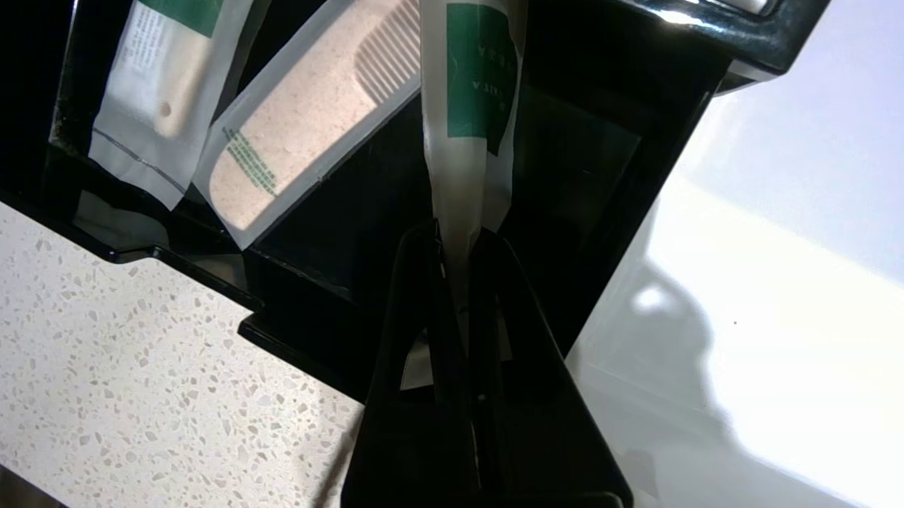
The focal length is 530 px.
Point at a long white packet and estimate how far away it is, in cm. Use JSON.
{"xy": [191, 6], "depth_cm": 16.3}
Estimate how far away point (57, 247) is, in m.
0.231
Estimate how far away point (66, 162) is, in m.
0.188
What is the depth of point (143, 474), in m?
0.244
